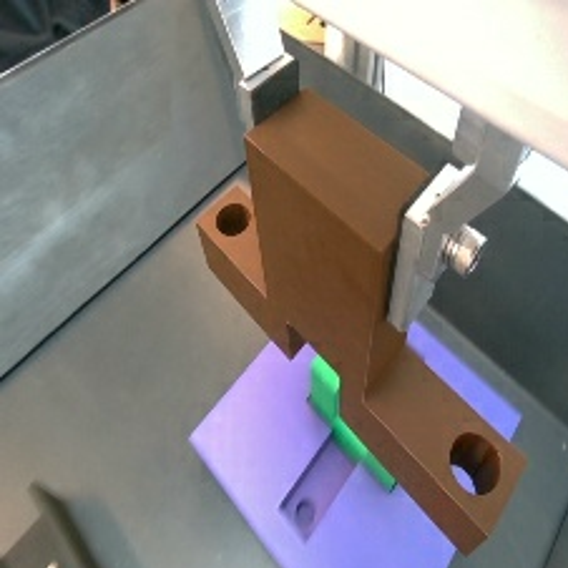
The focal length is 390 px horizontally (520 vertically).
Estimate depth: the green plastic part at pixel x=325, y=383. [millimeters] 341 mm
